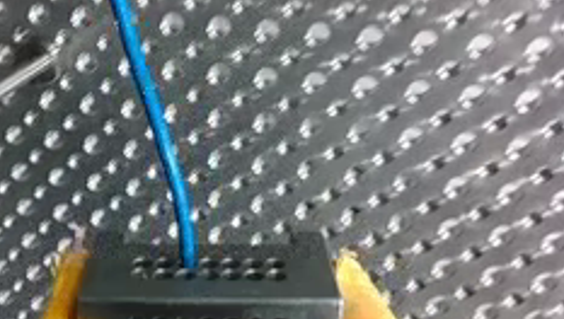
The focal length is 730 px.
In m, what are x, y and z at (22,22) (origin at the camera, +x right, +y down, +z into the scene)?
(-0.113, -0.060, 0.310)

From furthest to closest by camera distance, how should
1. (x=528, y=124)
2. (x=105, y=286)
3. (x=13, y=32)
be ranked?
(x=13, y=32), (x=528, y=124), (x=105, y=286)

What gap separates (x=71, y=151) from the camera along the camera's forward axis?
1.095 feet

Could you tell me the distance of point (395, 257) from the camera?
329 millimetres

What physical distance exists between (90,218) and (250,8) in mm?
133

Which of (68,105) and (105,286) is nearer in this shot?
(105,286)

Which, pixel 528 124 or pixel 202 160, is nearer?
pixel 528 124

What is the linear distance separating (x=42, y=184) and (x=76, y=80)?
0.06 m

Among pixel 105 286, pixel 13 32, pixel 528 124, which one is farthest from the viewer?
pixel 13 32

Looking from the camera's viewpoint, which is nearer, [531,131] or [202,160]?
[531,131]

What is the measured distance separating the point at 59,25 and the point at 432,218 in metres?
0.18

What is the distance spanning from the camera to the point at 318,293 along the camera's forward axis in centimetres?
11.2

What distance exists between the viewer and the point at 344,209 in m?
0.32

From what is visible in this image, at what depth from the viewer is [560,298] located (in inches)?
12.67

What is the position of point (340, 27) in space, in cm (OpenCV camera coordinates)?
(2.2, -5.1, 28.8)

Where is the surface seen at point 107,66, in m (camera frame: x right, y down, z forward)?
(-0.076, -0.041, 0.312)

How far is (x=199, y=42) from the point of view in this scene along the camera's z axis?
0.30 metres

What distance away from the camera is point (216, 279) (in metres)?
0.11

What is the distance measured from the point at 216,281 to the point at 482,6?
198mm

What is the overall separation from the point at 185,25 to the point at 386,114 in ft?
0.29

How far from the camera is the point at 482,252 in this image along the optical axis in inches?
12.56

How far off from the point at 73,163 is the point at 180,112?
0.06 m

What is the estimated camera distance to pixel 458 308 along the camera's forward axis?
333 millimetres
